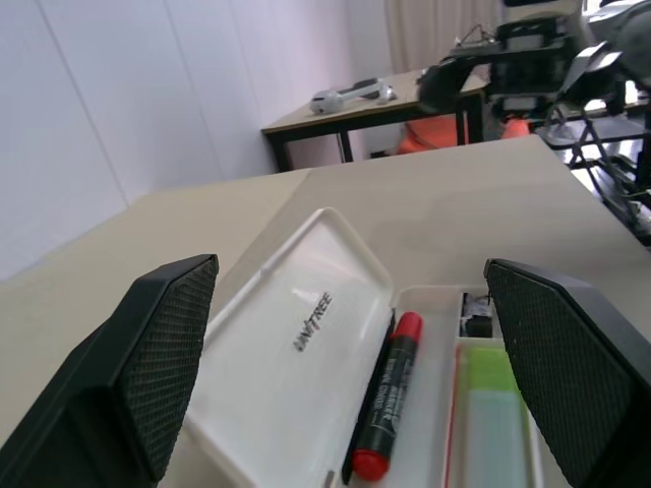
Measure the straight-line distance from pixel (91,140) to the case @ (336,357).
=> About 0.753 m
Need depth of the case @ (336,357) from the camera.
=> About 0.248 m
What's the camera depth reading for pixel (187,316)?
=> About 0.081 m
